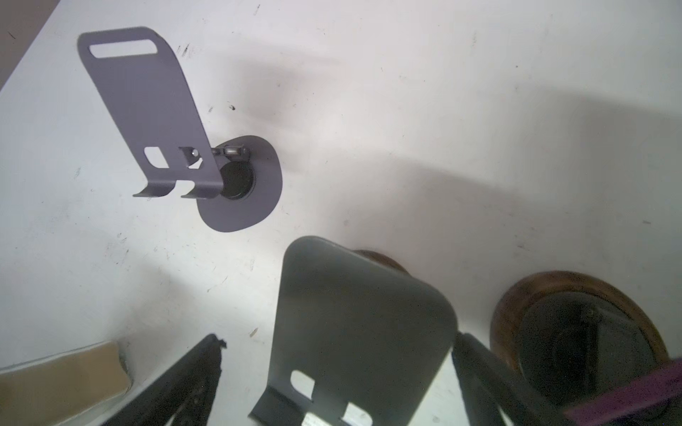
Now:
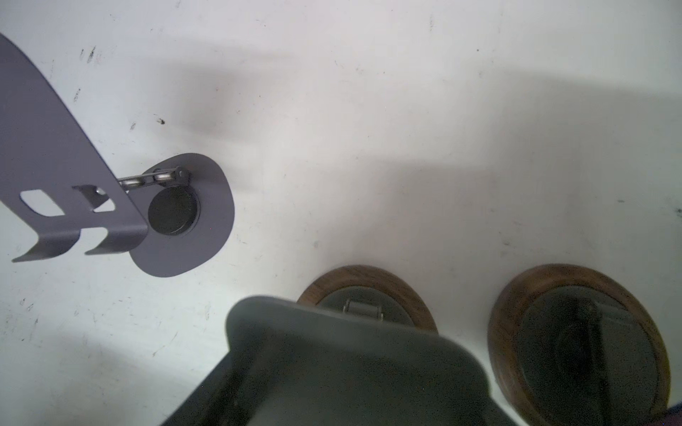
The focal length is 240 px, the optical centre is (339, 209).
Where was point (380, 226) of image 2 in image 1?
[404, 215]
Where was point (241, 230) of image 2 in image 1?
[285, 203]
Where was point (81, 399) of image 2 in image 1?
[152, 315]
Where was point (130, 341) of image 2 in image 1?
[191, 277]
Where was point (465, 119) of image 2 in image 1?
[496, 129]
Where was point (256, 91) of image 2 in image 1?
[311, 89]
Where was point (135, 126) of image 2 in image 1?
[212, 110]
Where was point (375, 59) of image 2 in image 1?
[418, 68]
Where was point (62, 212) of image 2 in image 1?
[167, 166]
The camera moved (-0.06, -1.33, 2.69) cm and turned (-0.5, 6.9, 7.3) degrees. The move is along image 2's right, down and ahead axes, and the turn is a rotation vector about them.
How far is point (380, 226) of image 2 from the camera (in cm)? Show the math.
Match in image 1: (404, 215)
Lens distortion: small
With the camera's turn undone = (404, 215) rotated by (0.5, -6.9, -7.3) degrees = (374, 206)
Disparity in y = 206 − 226 = -20 px
Pixels from centre = 206 − 209 = -3 px
Depth = (focal length × move down − pixels from centre × move ahead) ÷ disparity = (240 × (-1.33) − (-3) × 2.69) ÷ (-20) = (-319.2 − (-8.07)) ÷ (-20) = -311.13 ÷ (-20) = 15.6 cm
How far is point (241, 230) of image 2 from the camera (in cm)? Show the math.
Match in image 1: (285, 203)
Lens distortion: small
With the camera's turn undone = (285, 203) rotated by (0.5, -6.9, -7.3) degrees = (253, 210)
Disparity in y = 210 − 230 = -20 px
Pixels from centre = 210 − 209 = 1 px
Depth = (focal length × move down − pixels from centre × move ahead) ÷ disparity = (240 × (-1.33) − 1 × 2.69) ÷ (-20) = (-319.2 − 2.69) ÷ (-20) = -321.89 ÷ (-20) = 16.1 cm
